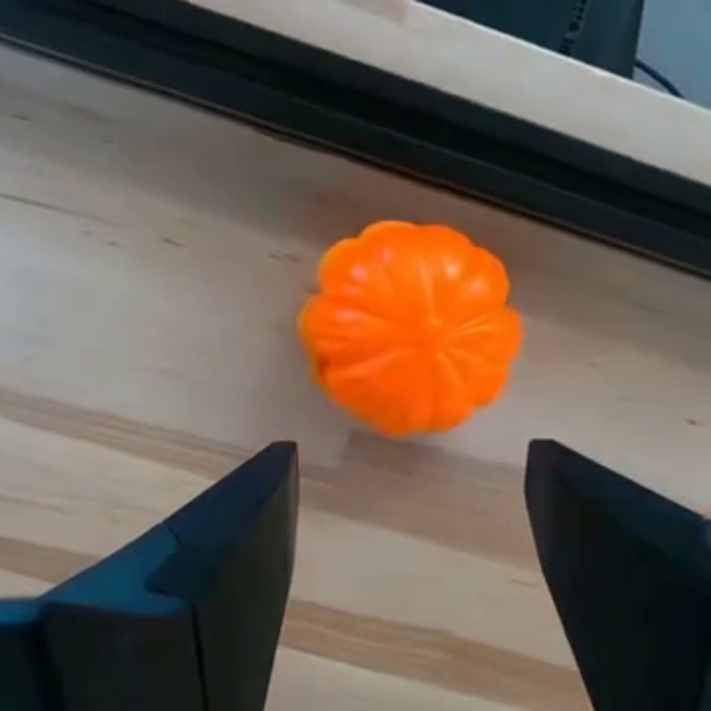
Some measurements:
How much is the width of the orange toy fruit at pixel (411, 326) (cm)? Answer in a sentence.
In reality, the orange toy fruit at pixel (411, 326) is 5.3 cm wide.
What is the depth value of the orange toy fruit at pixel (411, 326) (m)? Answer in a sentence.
The orange toy fruit at pixel (411, 326) is at a depth of 0.145 m.
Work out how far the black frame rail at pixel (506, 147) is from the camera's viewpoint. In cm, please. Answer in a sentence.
The black frame rail at pixel (506, 147) lies at roughly 17.0 cm from the camera.
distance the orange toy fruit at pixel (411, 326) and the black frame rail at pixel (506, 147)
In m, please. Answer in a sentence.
The segment joining the orange toy fruit at pixel (411, 326) and the black frame rail at pixel (506, 147) has a length of 0.062 m.
